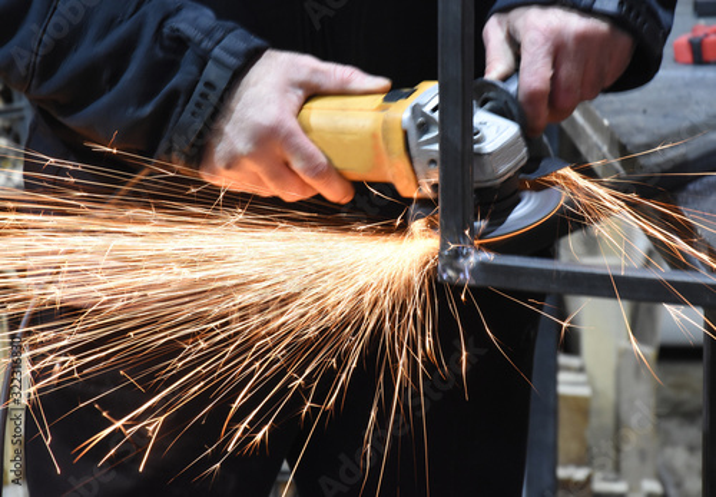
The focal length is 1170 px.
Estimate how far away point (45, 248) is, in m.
0.96
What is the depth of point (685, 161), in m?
0.99
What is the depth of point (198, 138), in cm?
86.5
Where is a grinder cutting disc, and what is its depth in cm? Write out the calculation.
Position in the image: (520, 215)
Edges: (477, 237), (563, 195)
Size in pixels = √((563 − 477)² + (237 − 195)²) = 96 px
Actual size ≈ 6.9 cm
Distance from the camera = focal length × actual size / size in pixels = 1170 × 6.9 / 96 = 84.1 cm
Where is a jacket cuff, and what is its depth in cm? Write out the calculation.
Position in the image: (209, 96)
Edges: (172, 161), (247, 33)
Size in pixels = √((247 − 172)² + (161 − 33)²) = 148 px
Actual size ≈ 10.7 cm
Distance from the camera = focal length × actual size / size in pixels = 1170 × 10.7 / 148 = 84.6 cm
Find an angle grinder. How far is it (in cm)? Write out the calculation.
Position in the image: (415, 152)
Edges: (301, 112), (562, 192)
Size in pixels = √((562 − 301)² + (192 − 112)²) = 273 px
Actual size ≈ 19.2 cm
Distance from the camera = focal length × actual size / size in pixels = 1170 × 19.2 / 273 = 82.3 cm
